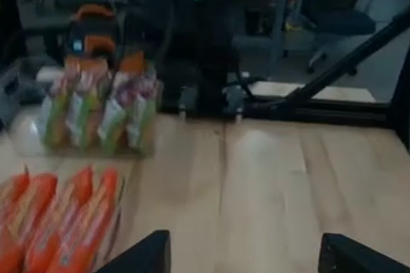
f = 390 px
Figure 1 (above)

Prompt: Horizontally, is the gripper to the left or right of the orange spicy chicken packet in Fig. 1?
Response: Right.

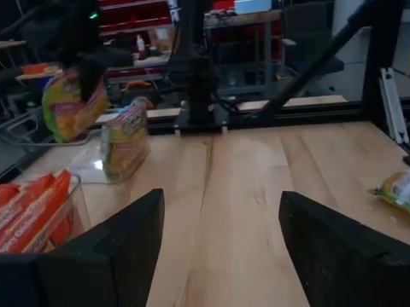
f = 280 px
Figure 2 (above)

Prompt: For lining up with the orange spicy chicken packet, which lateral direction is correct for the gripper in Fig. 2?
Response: Left.

